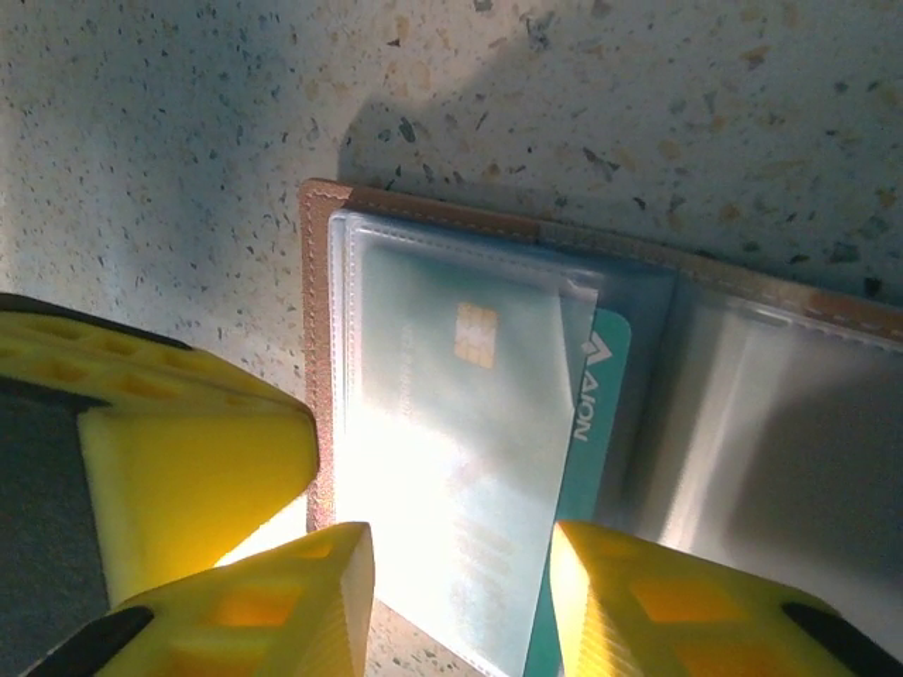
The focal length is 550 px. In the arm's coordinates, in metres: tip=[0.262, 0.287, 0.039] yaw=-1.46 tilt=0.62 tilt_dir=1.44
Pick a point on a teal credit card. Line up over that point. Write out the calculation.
Teal credit card: at (466, 423)
Where the gripper would land: (508, 503)
Error right in the image ≈ -0.010 m
Error up in the image ≈ 0.014 m
Image right, in the arm's axes = (cos(yaw), sin(yaw)) = (cos(-1.46), sin(-1.46)) = (0.111, -0.994)
Image up, in the arm's axes = (-sin(yaw), cos(yaw)) = (0.994, 0.111)
Move = error right * image right + error up * image up = -0.010 * (0.111, -0.994) + 0.014 * (0.994, 0.111) = (0.013, 0.011) m
Goal = tip + move = (0.262, 0.287) + (0.013, 0.011) = (0.275, 0.298) m
Length of the move = sqrt(0.013^2 + 0.011^2) = 0.017 m
Already lined up (within 0.02 m)? 0.017 < 0.02, so yes
